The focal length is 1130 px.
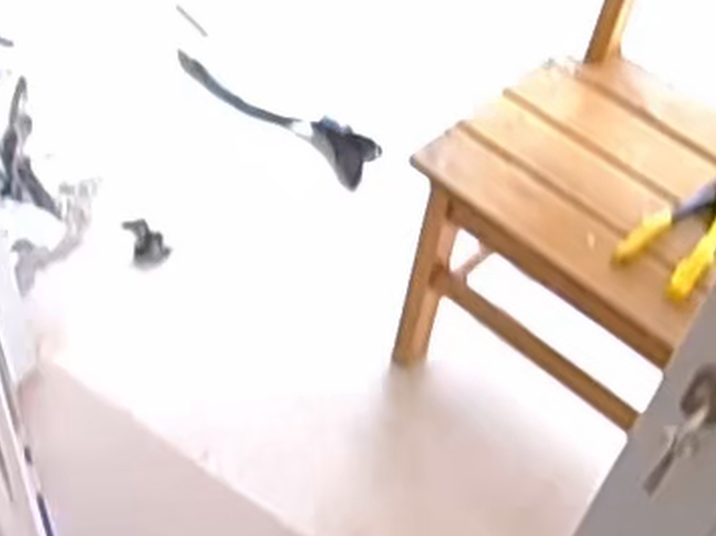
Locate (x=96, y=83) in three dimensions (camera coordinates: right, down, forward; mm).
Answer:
(-494, -348, 2125)

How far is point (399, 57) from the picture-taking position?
2.178 m

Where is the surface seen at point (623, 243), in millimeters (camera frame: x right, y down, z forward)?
(327, -30, 1411)

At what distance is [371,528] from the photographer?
5.338 ft

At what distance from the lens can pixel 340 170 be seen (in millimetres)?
2025

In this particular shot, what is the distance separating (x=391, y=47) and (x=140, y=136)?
0.517m

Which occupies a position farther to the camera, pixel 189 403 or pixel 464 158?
pixel 189 403

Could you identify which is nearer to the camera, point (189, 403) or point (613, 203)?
point (613, 203)

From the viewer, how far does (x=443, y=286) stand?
5.426ft

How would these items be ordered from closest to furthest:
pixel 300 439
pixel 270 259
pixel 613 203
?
1. pixel 613 203
2. pixel 300 439
3. pixel 270 259

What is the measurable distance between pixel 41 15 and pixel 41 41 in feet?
0.270

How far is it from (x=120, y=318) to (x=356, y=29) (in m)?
0.809

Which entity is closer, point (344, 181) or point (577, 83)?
point (577, 83)

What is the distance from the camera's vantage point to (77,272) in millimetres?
1832

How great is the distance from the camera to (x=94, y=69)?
84.58 inches

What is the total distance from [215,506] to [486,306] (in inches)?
18.84

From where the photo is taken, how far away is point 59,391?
5.069 ft

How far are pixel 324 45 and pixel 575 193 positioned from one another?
890mm

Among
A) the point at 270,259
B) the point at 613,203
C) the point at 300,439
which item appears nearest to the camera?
the point at 613,203

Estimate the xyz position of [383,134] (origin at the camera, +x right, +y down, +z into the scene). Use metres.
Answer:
(0.046, -0.243, 2.072)

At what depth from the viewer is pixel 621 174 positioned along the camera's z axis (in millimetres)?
1500

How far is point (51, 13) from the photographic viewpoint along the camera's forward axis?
88.00 inches

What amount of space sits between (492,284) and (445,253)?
8.0 centimetres
